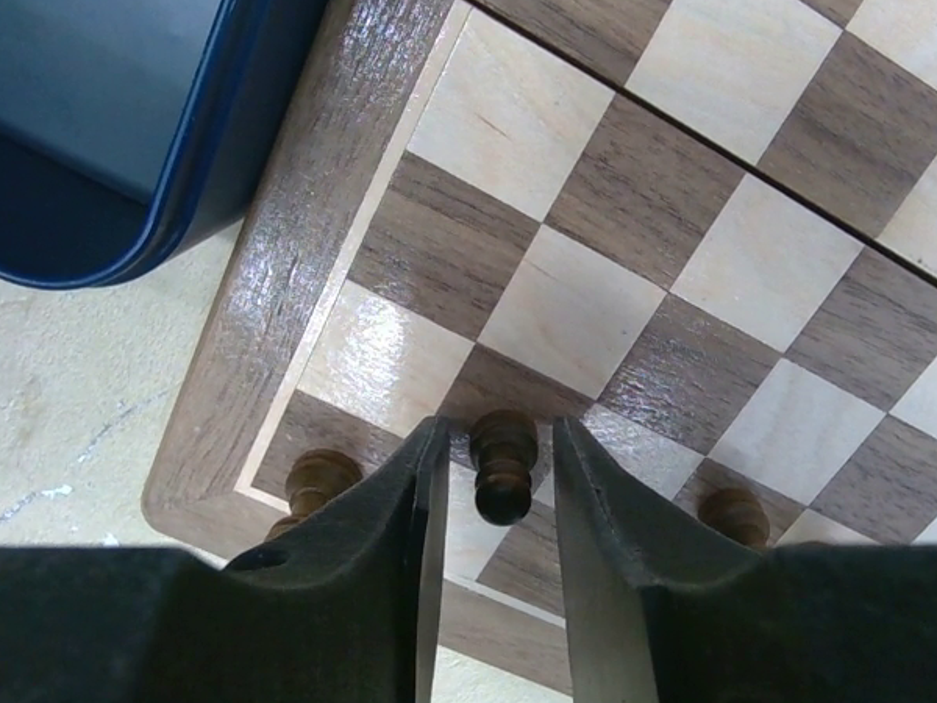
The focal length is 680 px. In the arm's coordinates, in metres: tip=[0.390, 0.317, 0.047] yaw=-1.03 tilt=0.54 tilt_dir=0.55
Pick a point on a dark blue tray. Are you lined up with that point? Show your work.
Dark blue tray: at (60, 102)
Where the gripper would land: (500, 428)
Offset right in the image ≈ -0.099 m
Offset up in the image ≈ 0.069 m
Image right, in the arm's axes = (cos(yaw), sin(yaw)) = (cos(-1.03), sin(-1.03)) = (0.515, -0.857)
Image up, in the arm's axes = (-sin(yaw), cos(yaw)) = (0.857, 0.515)
Move = offset right × image right + offset up × image up = -0.099 × (0.515, -0.857) + 0.069 × (0.857, 0.515) = (0.008, 0.120) m
New position = tip + move = (0.390, 0.317) + (0.008, 0.120) = (0.398, 0.437) m
Length of the move = √(0.008² + 0.120²) = 0.120 m
Lined up (within 0.02 m)? 0.120 ≥ 0.02, so no
